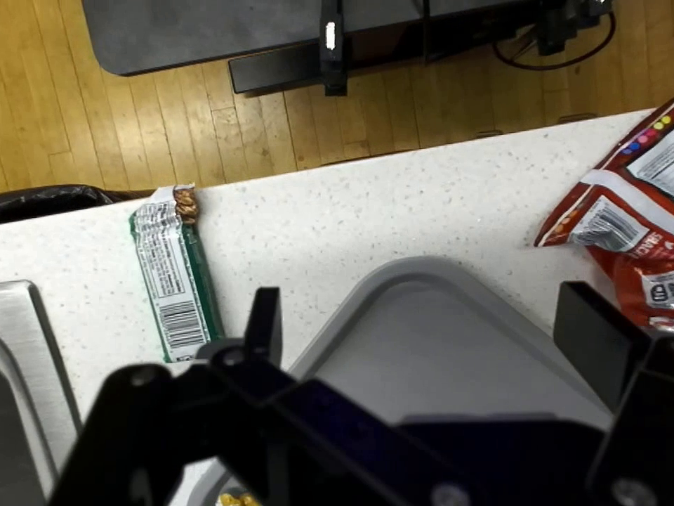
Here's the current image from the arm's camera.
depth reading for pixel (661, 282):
31.4cm
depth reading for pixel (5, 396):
39.6cm
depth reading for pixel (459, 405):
38.9cm
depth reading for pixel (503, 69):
116.8cm
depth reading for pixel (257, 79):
108.6cm
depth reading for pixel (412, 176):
35.9cm
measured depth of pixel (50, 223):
36.6cm
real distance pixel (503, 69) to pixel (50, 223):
106.7cm
